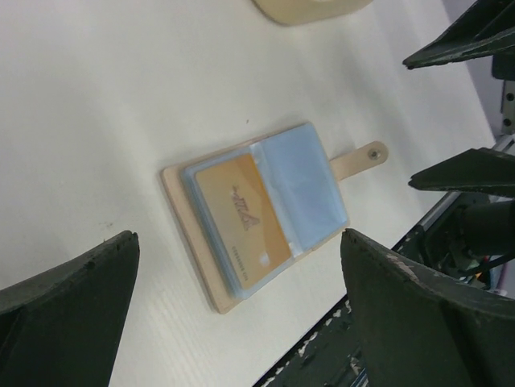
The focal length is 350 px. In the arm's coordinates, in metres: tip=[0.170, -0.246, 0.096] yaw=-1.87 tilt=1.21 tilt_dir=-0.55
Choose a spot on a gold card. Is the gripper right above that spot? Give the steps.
Gold card: at (228, 181)
Going straight down, the gripper lands at: (163, 253)
Offset right in the image ≈ 0.040 m
Offset up in the image ≈ 0.050 m
Image right, in the arm's axes = (cos(yaw), sin(yaw)) = (cos(-1.87), sin(-1.87)) = (-0.295, -0.956)
Image up, in the arm's axes = (-sin(yaw), cos(yaw)) = (0.956, -0.295)
Move = offset right * image right + offset up * image up = 0.040 * (-0.295, -0.956) + 0.050 * (0.956, -0.295) = (0.036, -0.053) m
Goal = tip + move = (0.170, -0.246) + (0.036, -0.053) = (0.206, -0.299) m
Distance to move = sqrt(0.036^2 + (-0.053)^2) = 0.064 m
Lined up (within 0.02 m)? 0.064 >= 0.02, so no
